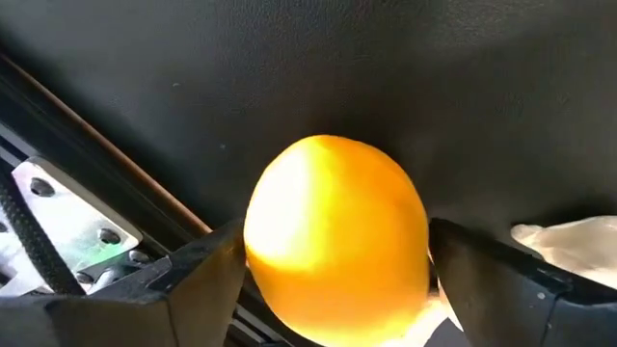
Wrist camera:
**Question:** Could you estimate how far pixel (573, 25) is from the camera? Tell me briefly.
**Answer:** Close to 8.3 cm.

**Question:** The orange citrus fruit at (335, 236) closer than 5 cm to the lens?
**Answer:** no

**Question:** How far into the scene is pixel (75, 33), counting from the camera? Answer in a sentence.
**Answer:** It's about 10.9 cm away.

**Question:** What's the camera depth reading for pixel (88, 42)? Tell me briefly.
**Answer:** 11.0 cm.

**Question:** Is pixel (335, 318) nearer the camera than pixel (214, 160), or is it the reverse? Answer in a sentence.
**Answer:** That's pixel (335, 318).

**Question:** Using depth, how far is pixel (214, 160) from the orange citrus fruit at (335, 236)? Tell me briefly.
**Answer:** Just about 7.1 cm.

